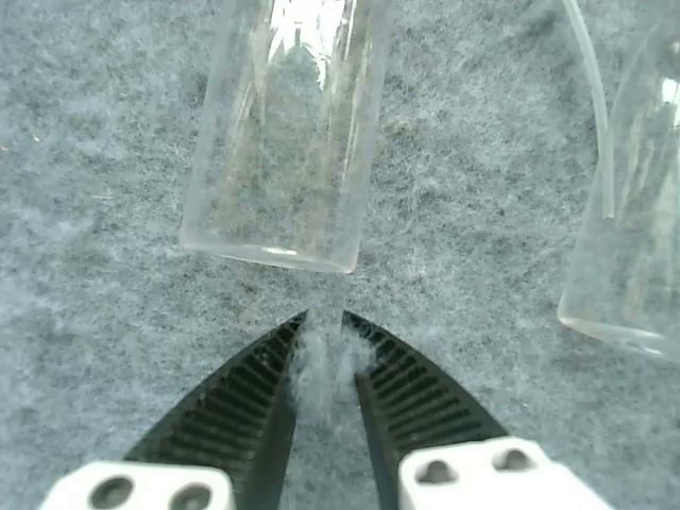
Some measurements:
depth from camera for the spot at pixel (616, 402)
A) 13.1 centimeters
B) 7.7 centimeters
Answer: A)
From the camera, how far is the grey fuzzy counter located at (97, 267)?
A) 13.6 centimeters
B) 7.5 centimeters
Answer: A)
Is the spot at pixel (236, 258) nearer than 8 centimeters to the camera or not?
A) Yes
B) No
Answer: B)
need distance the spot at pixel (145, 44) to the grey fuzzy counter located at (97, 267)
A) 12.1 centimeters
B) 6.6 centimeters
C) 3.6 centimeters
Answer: B)
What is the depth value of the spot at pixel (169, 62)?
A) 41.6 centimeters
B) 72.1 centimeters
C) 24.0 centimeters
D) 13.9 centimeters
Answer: D)
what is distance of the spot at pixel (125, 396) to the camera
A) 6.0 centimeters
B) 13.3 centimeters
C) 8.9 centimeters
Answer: B)
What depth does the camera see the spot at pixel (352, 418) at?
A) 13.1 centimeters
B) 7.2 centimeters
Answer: A)
